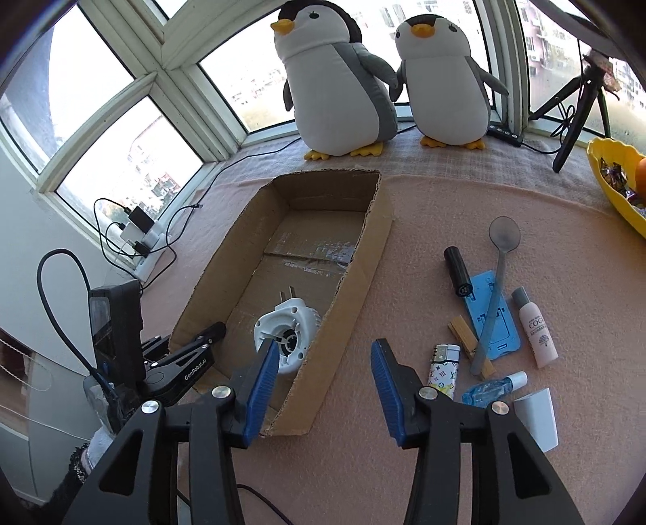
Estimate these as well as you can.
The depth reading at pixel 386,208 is 24.5 centimetres.
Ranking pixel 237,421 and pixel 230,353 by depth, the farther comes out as pixel 230,353.
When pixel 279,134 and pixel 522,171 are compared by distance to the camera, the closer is pixel 522,171.
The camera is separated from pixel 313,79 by 28.5 centimetres.
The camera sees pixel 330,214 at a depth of 31.5 centimetres.
